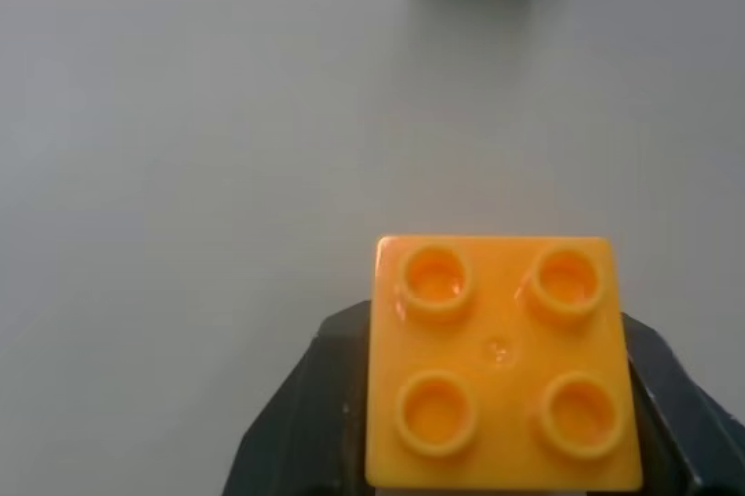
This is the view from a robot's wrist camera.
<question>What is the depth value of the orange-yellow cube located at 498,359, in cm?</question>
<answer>7.0</answer>
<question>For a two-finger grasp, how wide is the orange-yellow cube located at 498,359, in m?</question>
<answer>0.034</answer>
